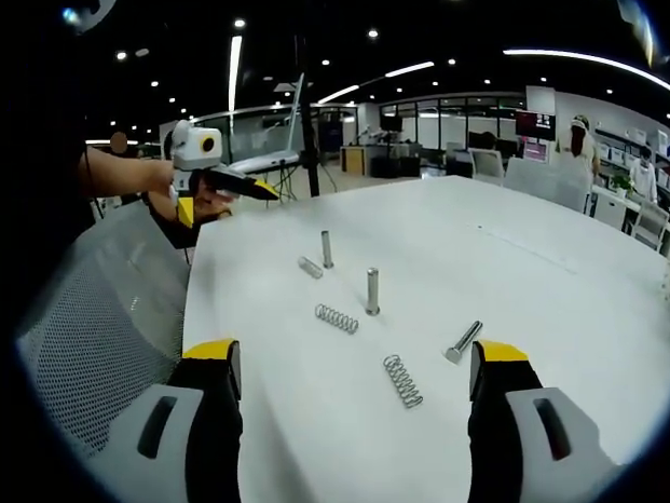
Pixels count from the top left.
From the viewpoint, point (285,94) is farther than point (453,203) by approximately 4257 mm.
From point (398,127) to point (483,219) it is 5047 mm.
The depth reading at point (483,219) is 504 mm.
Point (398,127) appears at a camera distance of 4586 mm.
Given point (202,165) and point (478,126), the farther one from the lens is point (478,126).
